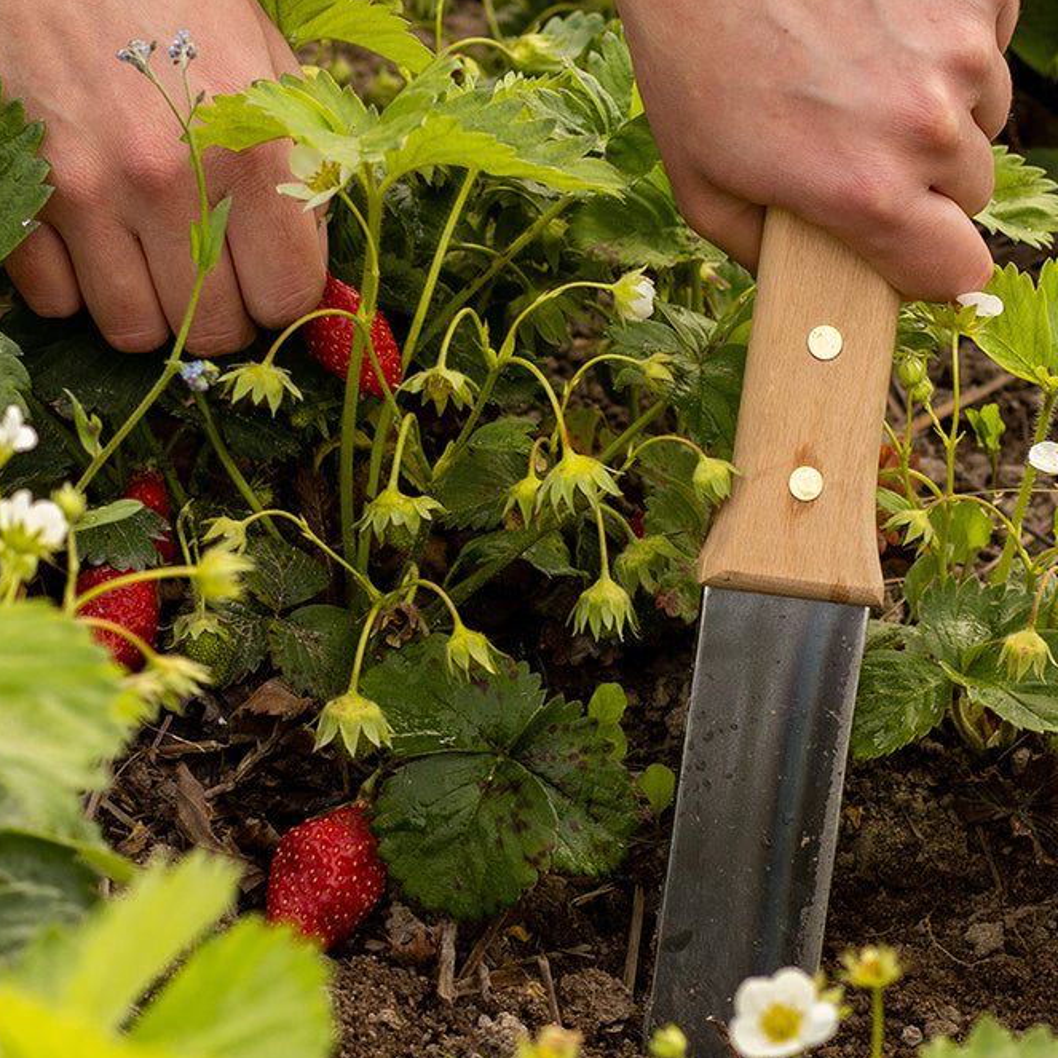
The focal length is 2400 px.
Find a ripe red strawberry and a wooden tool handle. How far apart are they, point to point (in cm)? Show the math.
Ripe red strawberry: pixel (326, 876), depth ≈ 61.6 cm
Wooden tool handle: pixel (809, 423), depth ≈ 58.8 cm
Offset in the image plane ≈ 16.5 cm
Depth offset = 61.6 − 58.8 = 2.8 cm
Straight-line distance = √(offset in the image plane² + depth offset²) = √(16.5² + 2.8²) = 16.7 cm
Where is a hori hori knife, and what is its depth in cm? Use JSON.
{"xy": [779, 639], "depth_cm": 58.8}
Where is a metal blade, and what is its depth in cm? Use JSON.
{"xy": [755, 806], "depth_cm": 58.8}
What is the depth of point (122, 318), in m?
0.643
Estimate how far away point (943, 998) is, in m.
0.632
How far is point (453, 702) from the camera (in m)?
0.631
